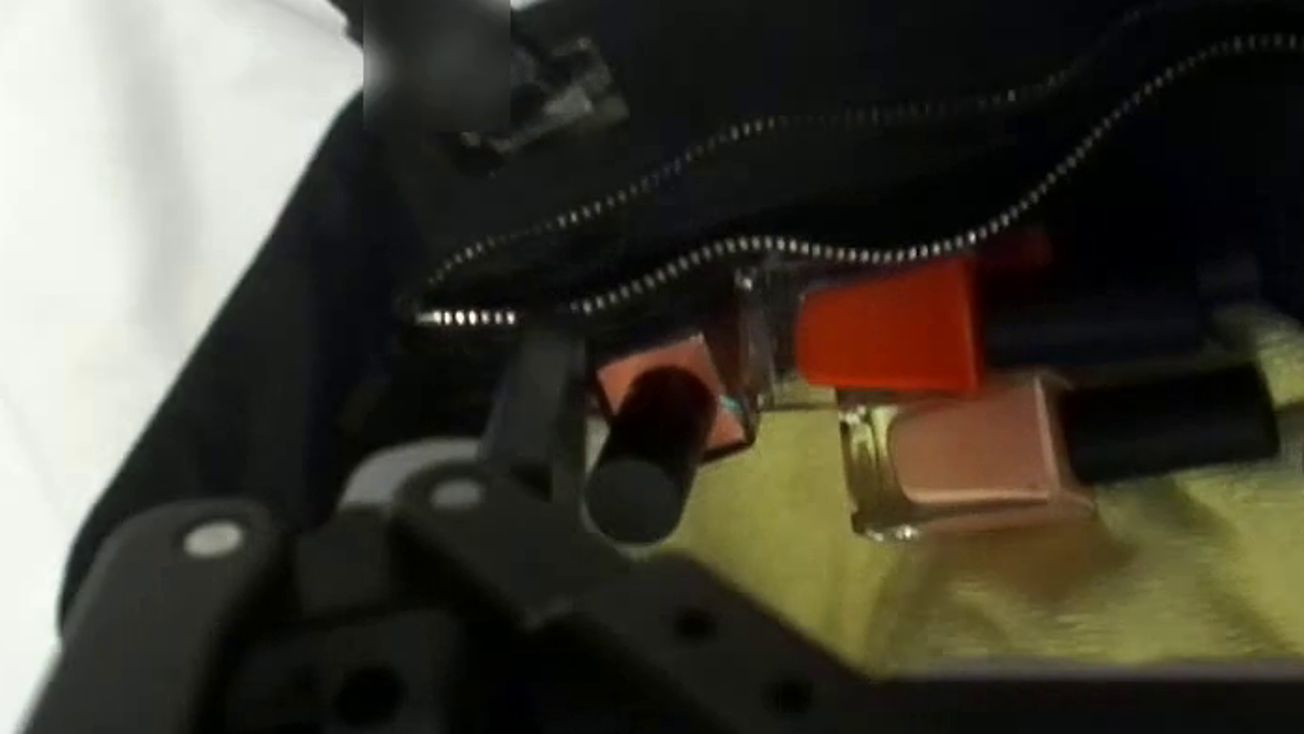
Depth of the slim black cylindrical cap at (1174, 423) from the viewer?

250 millimetres.

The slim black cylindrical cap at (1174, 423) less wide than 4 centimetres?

Yes.

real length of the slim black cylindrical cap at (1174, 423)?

37 millimetres.

